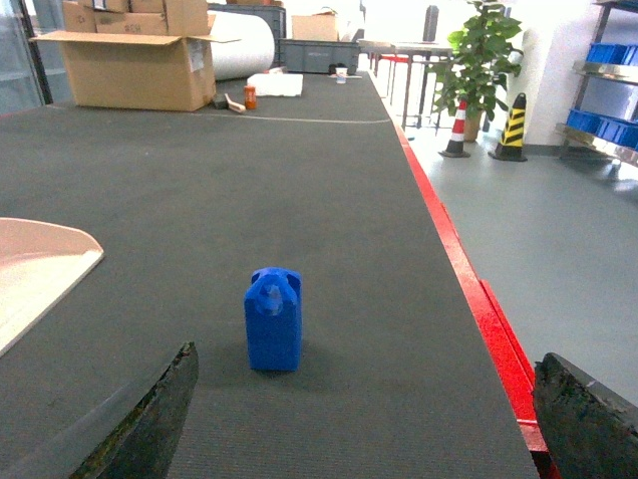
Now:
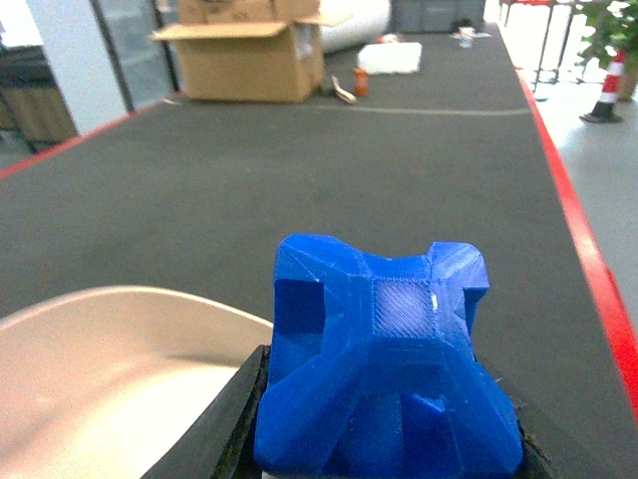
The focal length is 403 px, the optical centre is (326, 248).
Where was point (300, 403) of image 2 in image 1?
moved
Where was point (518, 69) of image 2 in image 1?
[383, 99]
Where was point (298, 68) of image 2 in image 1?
[191, 80]
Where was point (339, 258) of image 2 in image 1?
moved
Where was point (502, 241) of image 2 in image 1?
[369, 193]
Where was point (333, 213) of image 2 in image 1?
[230, 180]
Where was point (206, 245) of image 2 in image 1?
[109, 201]
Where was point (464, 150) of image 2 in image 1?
[340, 142]
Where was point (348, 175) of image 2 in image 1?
[242, 157]
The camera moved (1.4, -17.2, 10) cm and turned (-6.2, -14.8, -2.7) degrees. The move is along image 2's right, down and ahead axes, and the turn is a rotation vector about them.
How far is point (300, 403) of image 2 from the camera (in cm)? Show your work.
In image 1: it moved, so can't triangulate
Estimated depth ≈ 6.7 cm
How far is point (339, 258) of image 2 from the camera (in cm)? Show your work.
In image 1: it moved, so can't triangulate
Estimated depth ≈ 7.5 cm
